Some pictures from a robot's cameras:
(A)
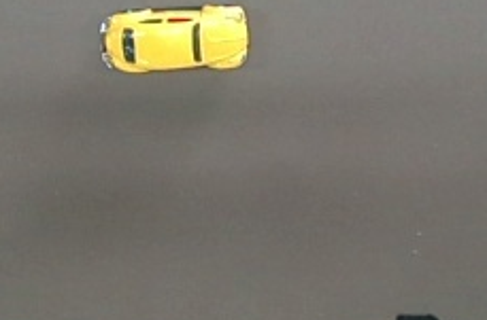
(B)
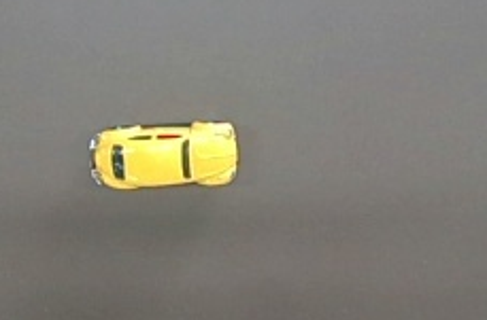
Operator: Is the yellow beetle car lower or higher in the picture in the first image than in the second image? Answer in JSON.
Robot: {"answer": "higher"}
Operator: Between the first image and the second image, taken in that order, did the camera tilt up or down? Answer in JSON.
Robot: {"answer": "up"}
